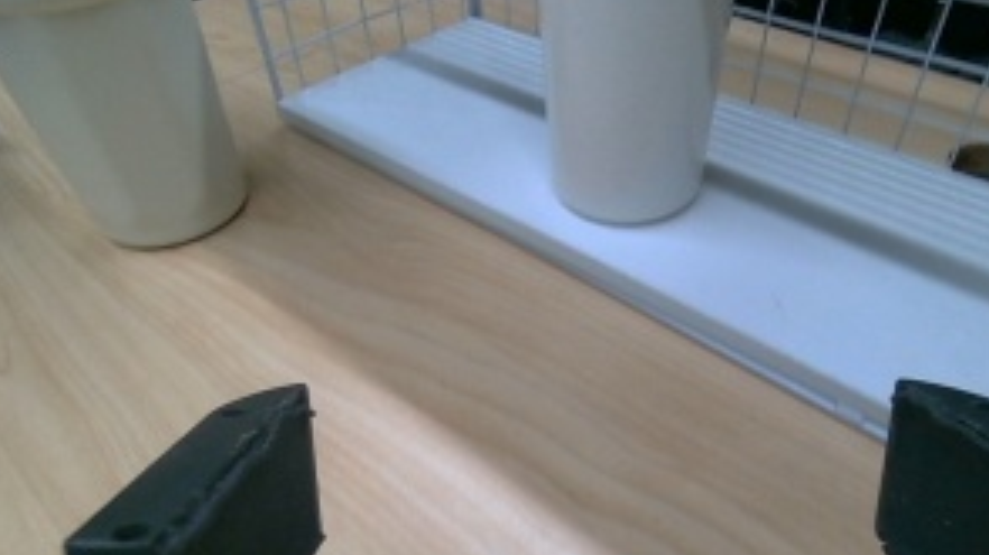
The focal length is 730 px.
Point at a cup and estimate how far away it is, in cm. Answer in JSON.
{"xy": [85, 28], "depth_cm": 26.2}
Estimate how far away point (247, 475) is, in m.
0.071
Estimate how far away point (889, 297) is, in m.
0.269
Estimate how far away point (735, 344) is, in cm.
26.4
